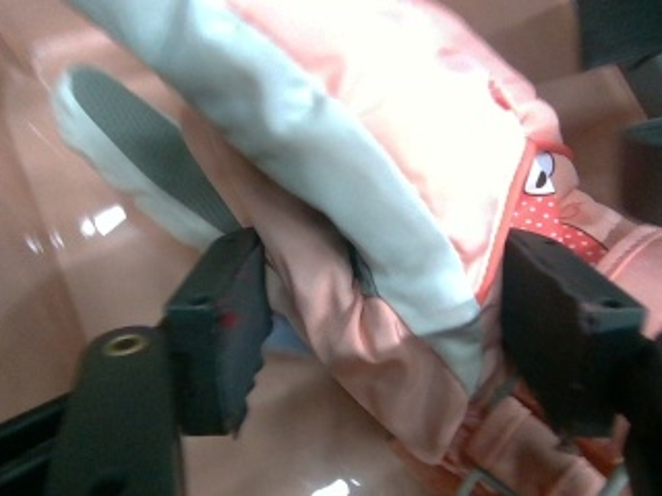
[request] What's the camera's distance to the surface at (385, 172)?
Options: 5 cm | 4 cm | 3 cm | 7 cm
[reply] 7 cm
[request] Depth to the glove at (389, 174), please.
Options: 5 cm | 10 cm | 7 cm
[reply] 7 cm
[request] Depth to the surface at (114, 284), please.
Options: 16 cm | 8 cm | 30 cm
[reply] 16 cm
